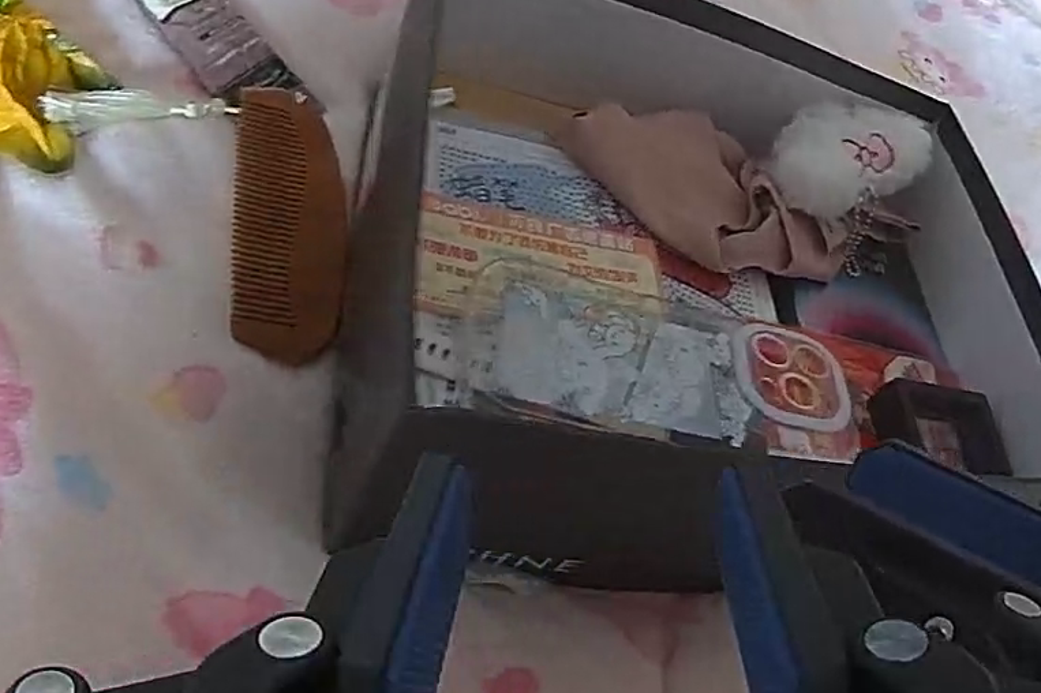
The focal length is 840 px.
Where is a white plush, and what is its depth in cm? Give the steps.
Location: (843, 157)
Endpoints: (827, 104), (873, 202)
Size in the image = sqrt((873 - 827)**2 + (202 - 104)**2) = 108 px
Real size ~ 5.4 cm
Distance = focal length * real size / size in the image = 840 * 5.4 / 108 = 42.0 cm
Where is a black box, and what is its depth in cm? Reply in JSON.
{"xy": [509, 8], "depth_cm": 36.5}
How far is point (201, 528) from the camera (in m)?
0.23
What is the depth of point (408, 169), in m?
0.24
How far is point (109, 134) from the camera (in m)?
0.30
